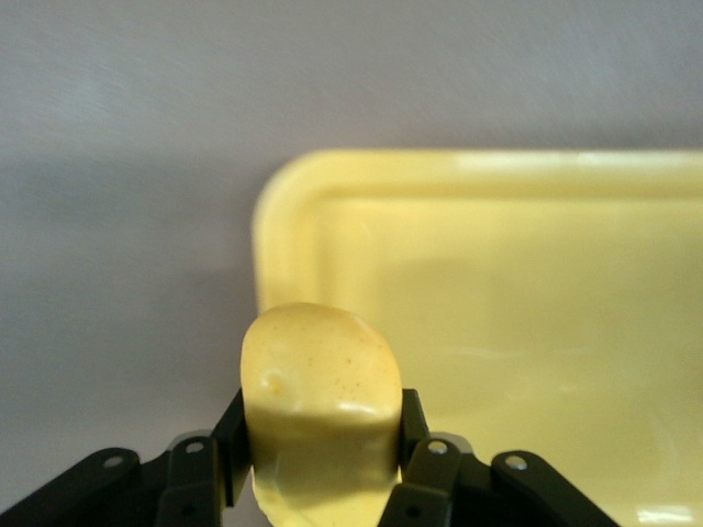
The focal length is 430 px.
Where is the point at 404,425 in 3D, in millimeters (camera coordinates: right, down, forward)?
(15, 49, 132)

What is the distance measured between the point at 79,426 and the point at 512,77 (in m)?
0.302

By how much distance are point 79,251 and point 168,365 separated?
0.076m

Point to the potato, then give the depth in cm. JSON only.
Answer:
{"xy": [320, 423], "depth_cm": 12.2}

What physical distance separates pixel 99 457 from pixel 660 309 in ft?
0.847

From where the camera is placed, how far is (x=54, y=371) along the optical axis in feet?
0.788

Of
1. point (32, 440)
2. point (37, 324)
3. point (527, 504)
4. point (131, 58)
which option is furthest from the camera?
point (32, 440)

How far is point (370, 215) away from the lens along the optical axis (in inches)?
8.28

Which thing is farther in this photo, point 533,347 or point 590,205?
point 533,347

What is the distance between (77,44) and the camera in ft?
0.622

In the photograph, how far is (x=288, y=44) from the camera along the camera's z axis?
0.188 m

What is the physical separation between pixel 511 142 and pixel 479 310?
0.086m

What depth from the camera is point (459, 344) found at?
9.12 inches

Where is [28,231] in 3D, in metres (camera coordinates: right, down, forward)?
(-0.167, -0.019, 0.216)

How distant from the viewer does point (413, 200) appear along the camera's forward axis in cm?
20.8

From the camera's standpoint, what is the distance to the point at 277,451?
0.125 m

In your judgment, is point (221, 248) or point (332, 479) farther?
point (221, 248)

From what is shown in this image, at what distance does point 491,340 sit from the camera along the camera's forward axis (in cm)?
23.1
